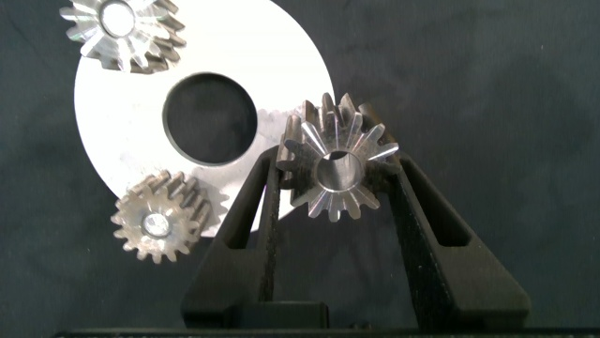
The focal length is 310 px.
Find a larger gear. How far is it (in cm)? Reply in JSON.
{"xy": [328, 154], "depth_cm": 10.1}
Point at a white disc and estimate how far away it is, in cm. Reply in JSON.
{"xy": [250, 46], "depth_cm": 14.8}
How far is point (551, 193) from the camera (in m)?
0.20
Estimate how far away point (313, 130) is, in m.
0.10
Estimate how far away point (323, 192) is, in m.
0.10
